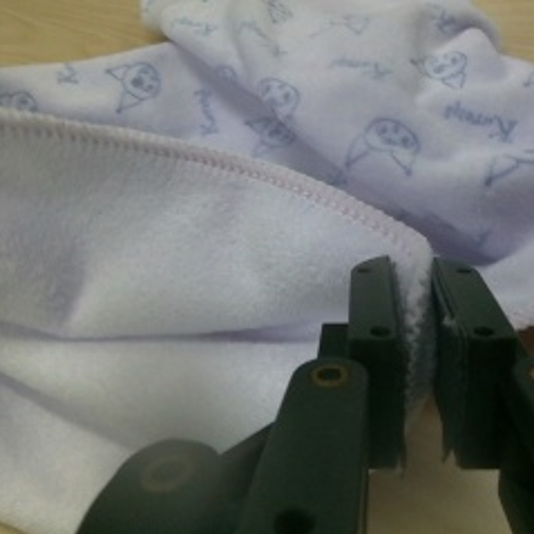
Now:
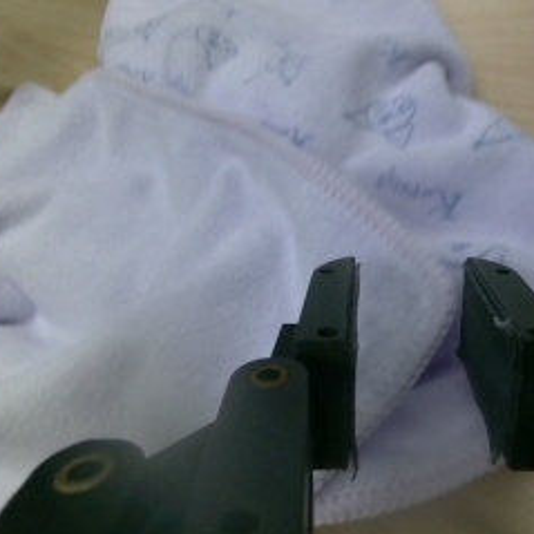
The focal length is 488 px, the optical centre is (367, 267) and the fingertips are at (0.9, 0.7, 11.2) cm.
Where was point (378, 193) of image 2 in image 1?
[445, 121]
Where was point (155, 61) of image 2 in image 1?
[217, 16]
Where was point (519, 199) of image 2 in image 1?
out of view
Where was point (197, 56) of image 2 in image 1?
[262, 11]
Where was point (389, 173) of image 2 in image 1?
[455, 105]
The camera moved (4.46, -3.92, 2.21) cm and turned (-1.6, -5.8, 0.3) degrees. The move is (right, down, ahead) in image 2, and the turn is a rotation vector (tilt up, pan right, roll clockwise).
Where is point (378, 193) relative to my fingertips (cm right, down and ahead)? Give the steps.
Match in image 1: (445, 121)
Lens distortion: small
With the camera's turn undone = (445, 121) rotated by (1.6, 5.8, -0.3) degrees = (497, 102)
Parallax in x = 497 - 378 = 119 px
Pixels from centre = 497 - 367 = 130 px
Depth = (focal length · move right - pixels from centre · move ahead) / parallax = (488 · 4.46 - 130 · 2.21) / 119 = (2176.48 - 287.3) / 119 = 1889.18 / 119 = 15.9 cm
Right of the camera = (x - centre x) · depth / focal length = (378 - 367) · 15.9 / 488 = 0.4 cm
Down from the camera = (y - centre y) · depth / focal length = (193 - 267) · 15.9 / 488 = -2.4 cm
Offset = (right, down, depth) - fingertips = (0.4, -2.4, 15.9) - (0.9, 0.7, 11.2) = (-0.5, -3.1, 4.7) cm
Would closing now pinch that exact spot? no
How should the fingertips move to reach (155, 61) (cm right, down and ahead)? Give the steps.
Match in image 1: (217, 16)
Lens distortion: small
With the camera's turn undone = (217, 16) rotated by (1.6, 5.8, -0.3) degrees = (267, 6)
Parallax in x = 267 - 155 = 112 px
Pixels from centre = 267 - 367 = -100 px
Depth = (focal length · move right - pixels from centre · move ahead) / parallax = (488 · 4.46 - (-100) · 2.21) / 112 = (2176.48 - (-221)) / 112 = 2397.48 / 112 = 21.4 cm
Right of the camera = (x - centre x) · depth / focal length = (155 - 367) · 21.4 / 488 = -9.3 cm
Down from the camera = (y - centre y) · depth / focal length = (61 - 267) · 21.4 / 488 = -9.0 cm
Offset = (right, down, depth) - fingertips = (-9.3, -9.0, 21.4) - (0.9, 0.7, 11.2) = (-10.2, -9.7, 10.2) cm
Would closing now pinch that exact spot? no
